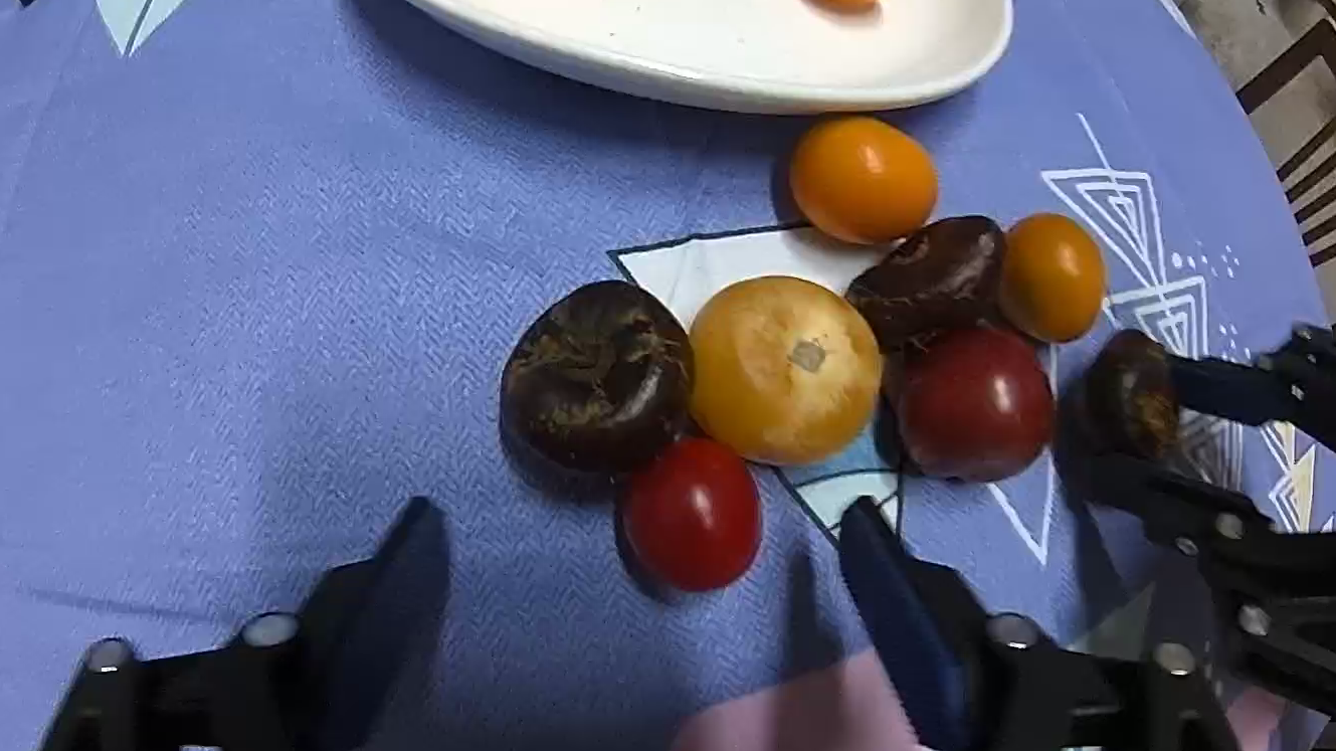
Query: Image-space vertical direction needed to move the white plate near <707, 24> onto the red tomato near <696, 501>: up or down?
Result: down
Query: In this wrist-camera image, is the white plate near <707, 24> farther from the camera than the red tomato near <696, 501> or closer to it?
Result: farther
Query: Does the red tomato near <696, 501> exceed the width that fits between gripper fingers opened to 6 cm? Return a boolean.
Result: false
